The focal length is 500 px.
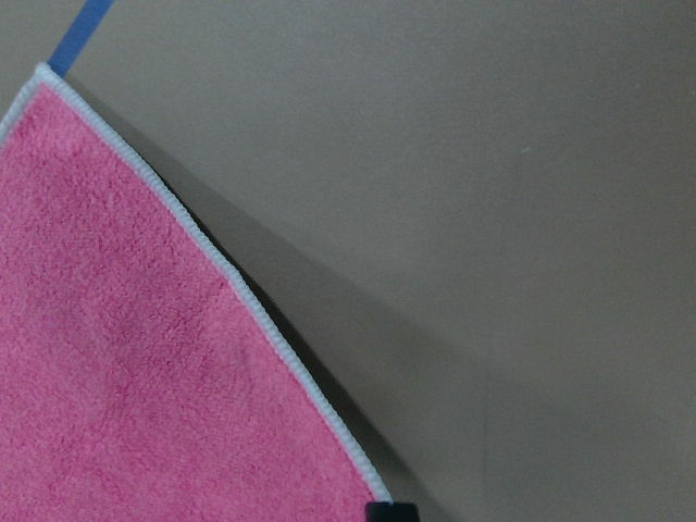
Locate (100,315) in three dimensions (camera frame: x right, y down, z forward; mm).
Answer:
(-103, 24, 209)

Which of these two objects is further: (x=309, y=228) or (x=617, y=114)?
(x=309, y=228)

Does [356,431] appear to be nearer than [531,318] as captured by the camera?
No

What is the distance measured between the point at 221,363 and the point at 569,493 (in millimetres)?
141

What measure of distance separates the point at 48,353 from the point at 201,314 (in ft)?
0.249

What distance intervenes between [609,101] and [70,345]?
22.9 cm

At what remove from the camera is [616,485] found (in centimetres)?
18.3

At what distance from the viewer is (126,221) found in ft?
0.674

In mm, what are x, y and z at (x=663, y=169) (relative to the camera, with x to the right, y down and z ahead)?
(105, -30, 167)

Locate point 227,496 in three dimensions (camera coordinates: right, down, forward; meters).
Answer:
(-0.048, 0.094, 0.199)

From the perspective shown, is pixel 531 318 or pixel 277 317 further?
pixel 277 317

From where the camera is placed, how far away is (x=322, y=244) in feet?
0.647

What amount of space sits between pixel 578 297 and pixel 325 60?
0.126 metres

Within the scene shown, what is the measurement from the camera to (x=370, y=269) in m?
0.194

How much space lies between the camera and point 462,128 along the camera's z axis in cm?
18.0

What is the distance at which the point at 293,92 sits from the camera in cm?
19.2

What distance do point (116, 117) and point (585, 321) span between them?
7.94 inches

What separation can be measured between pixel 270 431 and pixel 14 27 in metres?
0.204

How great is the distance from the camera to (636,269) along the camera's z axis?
17.2cm

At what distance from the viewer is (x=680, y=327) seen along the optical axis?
17.2cm

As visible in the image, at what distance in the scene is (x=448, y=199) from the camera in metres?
0.184
